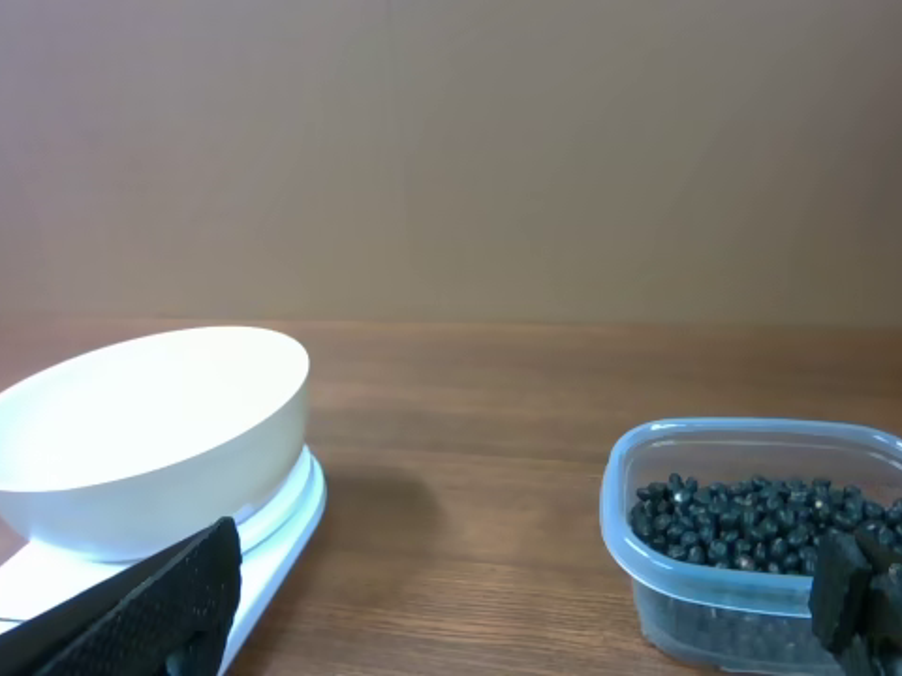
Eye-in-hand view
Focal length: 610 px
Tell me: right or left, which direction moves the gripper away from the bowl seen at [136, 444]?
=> Right
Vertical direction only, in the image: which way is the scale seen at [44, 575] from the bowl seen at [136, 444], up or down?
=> Down
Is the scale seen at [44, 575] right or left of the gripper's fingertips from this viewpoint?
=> Left
